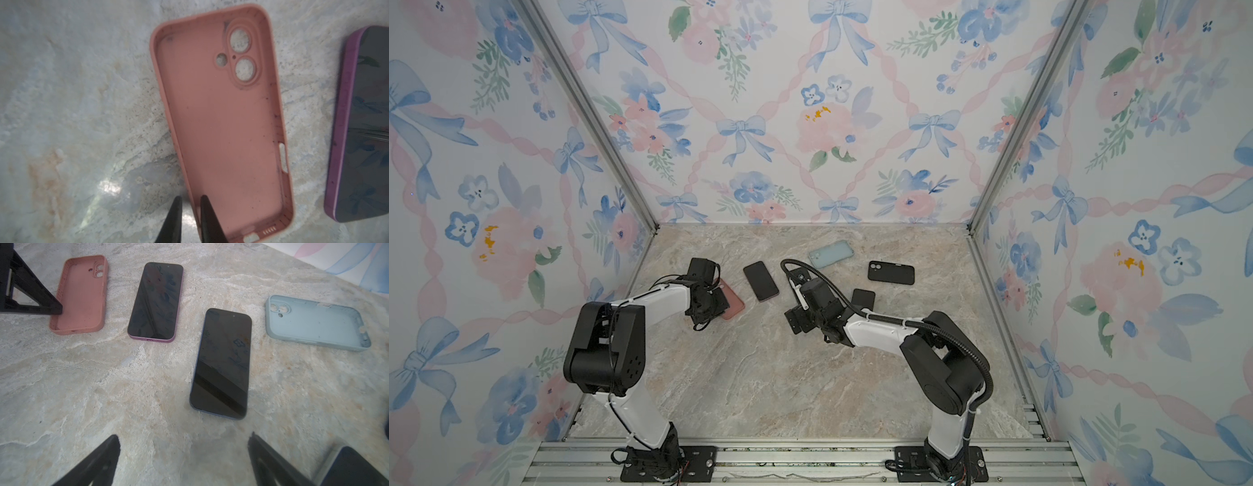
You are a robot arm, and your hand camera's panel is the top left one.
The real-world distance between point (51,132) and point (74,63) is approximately 0.040 m.
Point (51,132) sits 0.081 m from the camera.
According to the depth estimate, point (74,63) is 0.079 m from the camera.
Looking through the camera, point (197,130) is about 0.092 m away.
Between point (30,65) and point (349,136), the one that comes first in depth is point (30,65).
